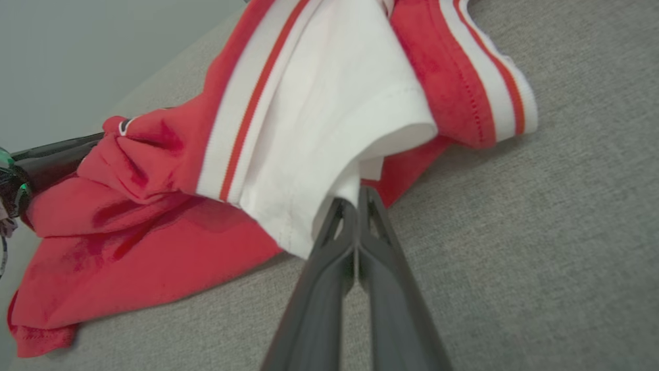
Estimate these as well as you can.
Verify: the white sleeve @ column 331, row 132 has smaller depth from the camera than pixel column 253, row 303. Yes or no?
yes
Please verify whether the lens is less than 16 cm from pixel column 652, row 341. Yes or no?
yes
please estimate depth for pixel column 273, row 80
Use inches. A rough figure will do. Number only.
5
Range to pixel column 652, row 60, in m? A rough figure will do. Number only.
0.10
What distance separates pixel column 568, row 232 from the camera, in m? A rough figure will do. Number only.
0.10
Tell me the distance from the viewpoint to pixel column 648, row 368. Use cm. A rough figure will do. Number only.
8
